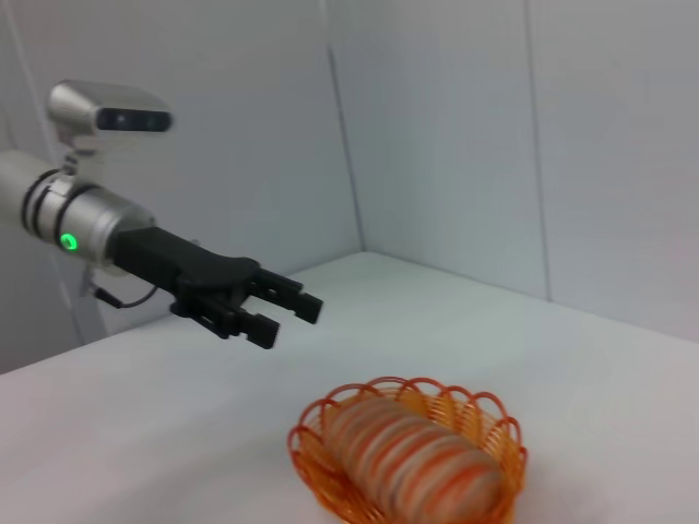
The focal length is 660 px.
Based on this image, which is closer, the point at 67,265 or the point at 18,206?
the point at 18,206

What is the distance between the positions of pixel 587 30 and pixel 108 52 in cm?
55.3

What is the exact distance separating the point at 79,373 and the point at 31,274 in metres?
0.387

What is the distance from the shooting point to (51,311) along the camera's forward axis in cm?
109.7

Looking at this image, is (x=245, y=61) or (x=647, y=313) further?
(x=245, y=61)

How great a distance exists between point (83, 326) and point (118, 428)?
1.710 ft

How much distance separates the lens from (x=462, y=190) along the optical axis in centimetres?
77.6

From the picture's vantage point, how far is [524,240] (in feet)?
2.322

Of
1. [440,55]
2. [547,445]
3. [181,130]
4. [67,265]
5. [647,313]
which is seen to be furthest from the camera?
[67,265]

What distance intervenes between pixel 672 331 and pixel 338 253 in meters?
0.537

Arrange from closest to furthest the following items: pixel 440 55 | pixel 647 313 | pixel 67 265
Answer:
pixel 647 313 < pixel 440 55 < pixel 67 265

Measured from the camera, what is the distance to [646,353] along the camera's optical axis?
563 millimetres

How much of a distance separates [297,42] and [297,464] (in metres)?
0.670

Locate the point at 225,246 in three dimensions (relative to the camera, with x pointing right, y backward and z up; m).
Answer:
(-0.183, -0.925, 0.024)

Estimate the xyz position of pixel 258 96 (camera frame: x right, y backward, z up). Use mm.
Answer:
(-134, -907, 228)

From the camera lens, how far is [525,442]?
0.472 metres

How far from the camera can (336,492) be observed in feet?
1.403

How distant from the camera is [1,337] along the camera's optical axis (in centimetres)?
106.3

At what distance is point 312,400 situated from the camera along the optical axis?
591 mm

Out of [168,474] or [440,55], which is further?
[440,55]

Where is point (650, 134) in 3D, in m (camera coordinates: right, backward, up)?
(0.236, -0.537, 0.104)

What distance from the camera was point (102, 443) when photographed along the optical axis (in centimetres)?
58.9

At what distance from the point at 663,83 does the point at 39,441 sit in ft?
2.025
